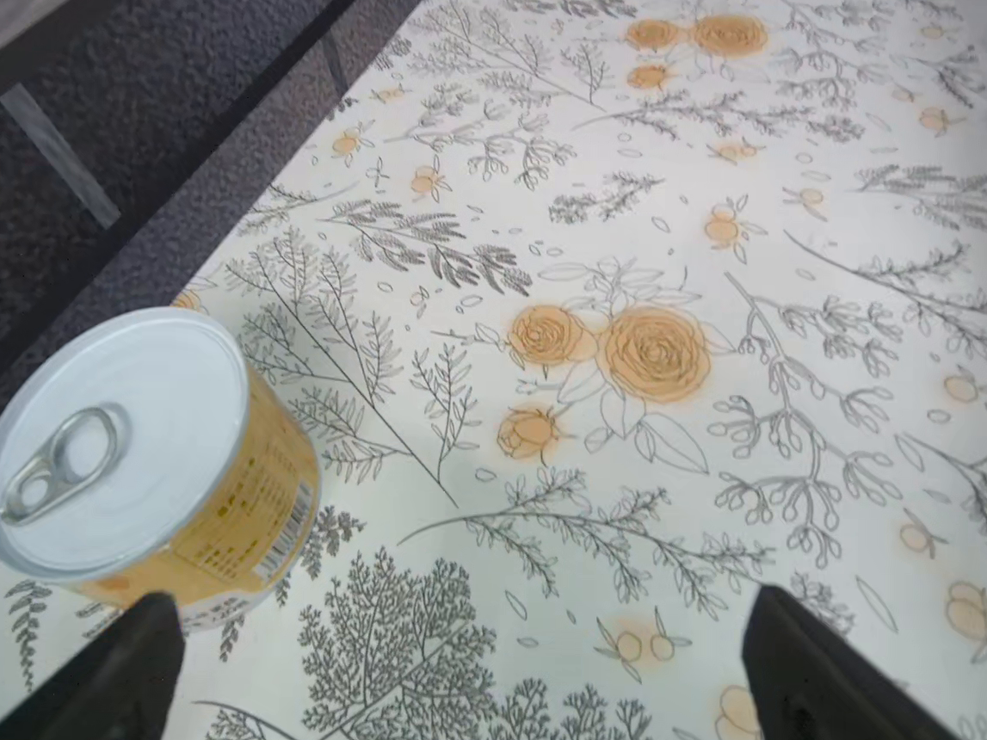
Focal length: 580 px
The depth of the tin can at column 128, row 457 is 154 mm.
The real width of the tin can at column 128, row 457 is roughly 94 mm.
